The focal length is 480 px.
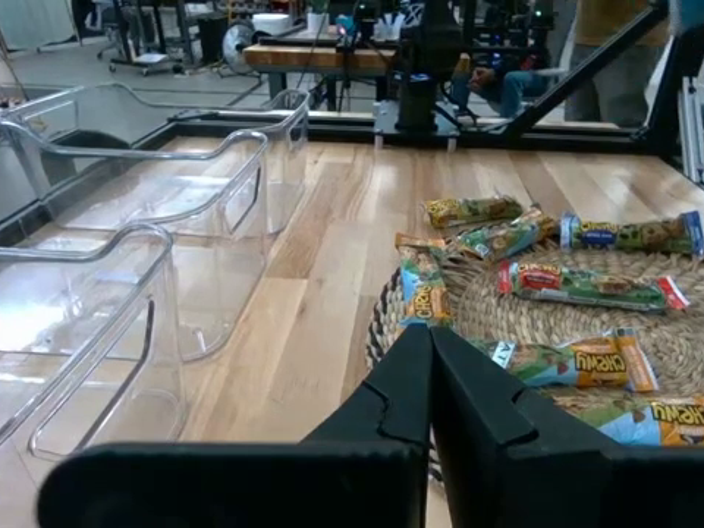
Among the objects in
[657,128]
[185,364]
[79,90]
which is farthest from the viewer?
[657,128]

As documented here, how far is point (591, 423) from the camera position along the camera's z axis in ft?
0.755

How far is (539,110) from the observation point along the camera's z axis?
2.278 ft

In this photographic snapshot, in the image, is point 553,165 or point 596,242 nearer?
point 596,242

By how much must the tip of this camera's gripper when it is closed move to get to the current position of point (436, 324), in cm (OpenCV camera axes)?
(3.5, 1.9, 19.5)

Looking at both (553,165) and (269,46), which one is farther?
(269,46)

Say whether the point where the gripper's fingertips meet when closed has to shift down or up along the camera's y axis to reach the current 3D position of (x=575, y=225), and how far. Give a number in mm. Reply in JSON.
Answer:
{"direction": "up", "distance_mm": 56}

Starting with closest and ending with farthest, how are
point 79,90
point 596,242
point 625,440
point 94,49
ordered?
point 625,440 < point 596,242 < point 79,90 < point 94,49

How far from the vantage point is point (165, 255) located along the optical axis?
219 millimetres

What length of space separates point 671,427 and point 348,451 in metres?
0.264

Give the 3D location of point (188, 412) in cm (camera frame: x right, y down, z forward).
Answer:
(-9.2, 8.4, 27.6)

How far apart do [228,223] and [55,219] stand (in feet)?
0.965

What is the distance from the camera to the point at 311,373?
0.989 feet

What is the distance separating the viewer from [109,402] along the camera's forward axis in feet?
0.911

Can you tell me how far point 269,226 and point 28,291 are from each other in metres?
0.192

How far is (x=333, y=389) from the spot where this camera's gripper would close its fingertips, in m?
0.192

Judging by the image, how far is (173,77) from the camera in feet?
13.642

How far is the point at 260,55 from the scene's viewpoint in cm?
148.0

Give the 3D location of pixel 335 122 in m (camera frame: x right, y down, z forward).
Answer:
(-0.025, -0.222, 0.753)

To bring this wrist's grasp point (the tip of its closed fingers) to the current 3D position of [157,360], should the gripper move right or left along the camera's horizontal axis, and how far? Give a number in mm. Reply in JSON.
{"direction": "left", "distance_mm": 113}

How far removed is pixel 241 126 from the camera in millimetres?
733

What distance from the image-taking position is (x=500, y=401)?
67mm

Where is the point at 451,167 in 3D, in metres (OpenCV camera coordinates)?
(0.133, -0.128, 0.627)

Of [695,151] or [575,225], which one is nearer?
[575,225]

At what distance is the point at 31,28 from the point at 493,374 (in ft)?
17.593

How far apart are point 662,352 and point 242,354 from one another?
10.96 inches

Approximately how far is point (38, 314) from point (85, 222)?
173 mm
